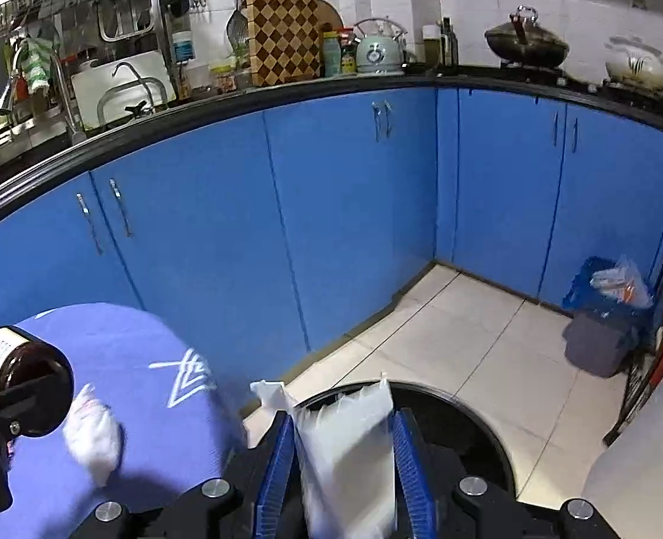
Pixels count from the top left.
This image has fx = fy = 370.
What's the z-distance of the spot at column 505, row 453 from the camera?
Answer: ~0.238 m.
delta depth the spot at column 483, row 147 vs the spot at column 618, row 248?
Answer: ~0.228 m.
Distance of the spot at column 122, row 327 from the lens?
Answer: ~0.341 m.
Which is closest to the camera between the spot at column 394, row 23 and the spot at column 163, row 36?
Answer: The spot at column 163, row 36.
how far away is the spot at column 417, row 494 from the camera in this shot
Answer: ~0.073 m.
